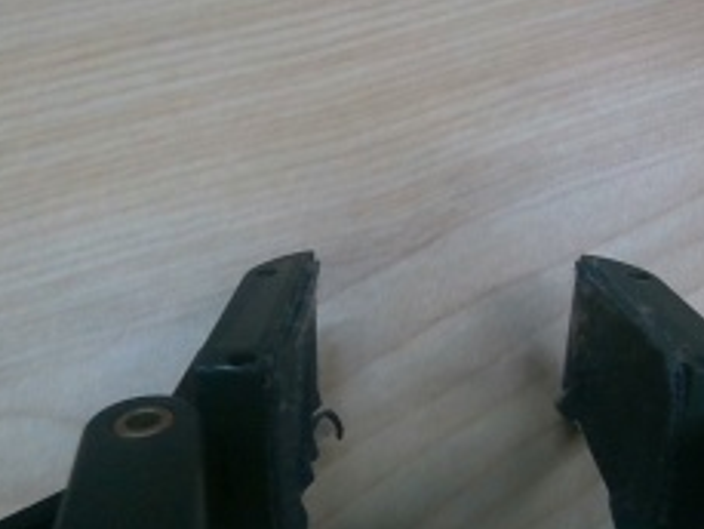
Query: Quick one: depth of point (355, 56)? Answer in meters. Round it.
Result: 0.14m
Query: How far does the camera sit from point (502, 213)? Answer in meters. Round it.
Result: 0.12m
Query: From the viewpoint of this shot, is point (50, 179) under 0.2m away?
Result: yes
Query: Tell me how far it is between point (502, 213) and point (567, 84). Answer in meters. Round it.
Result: 0.03m
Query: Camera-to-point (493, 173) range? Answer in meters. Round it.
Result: 0.12m
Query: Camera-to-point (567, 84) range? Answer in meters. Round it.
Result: 0.13m
